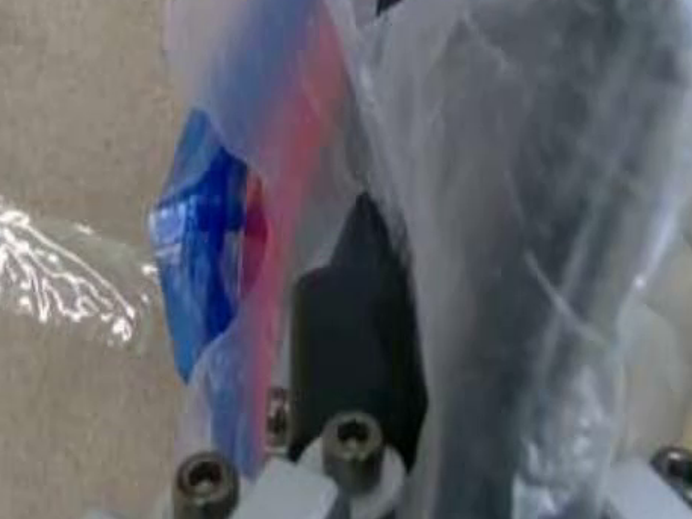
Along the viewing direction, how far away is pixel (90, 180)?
402 mm
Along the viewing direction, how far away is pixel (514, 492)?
82 mm
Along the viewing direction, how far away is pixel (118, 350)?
397 mm
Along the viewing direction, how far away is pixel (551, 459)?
82 mm
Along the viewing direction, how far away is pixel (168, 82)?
420 mm
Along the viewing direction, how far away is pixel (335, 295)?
118 mm
